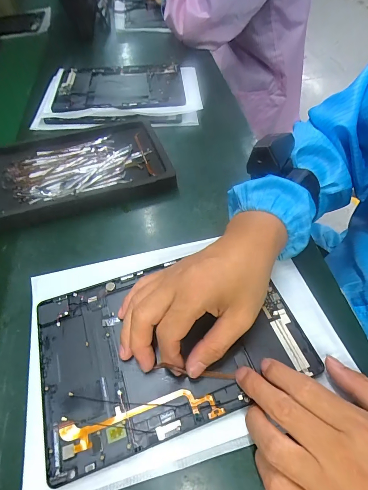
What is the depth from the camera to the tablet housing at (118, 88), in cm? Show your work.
Opposite edges: (56, 91), (183, 86)
Physical span across the view ≈ 23.7 cm
Apparent span = √((183 - 56)² + (91 - 86)²) = 127 px
Focal length ≈ 290 px
Depth = focal length × physical span / apparent span = 290 × 23.7 / 127 = 54.1 cm
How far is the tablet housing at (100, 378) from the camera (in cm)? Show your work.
Opposite edges: (46, 476), (320, 358)
Physical span across the view ≈ 28.3 cm
Apparent span = √((320 - 46)² + (476 - 358)²) = 298 px
Depth = focal length × physical span / apparent span = 290 × 28.3 / 298 = 27.5 cm
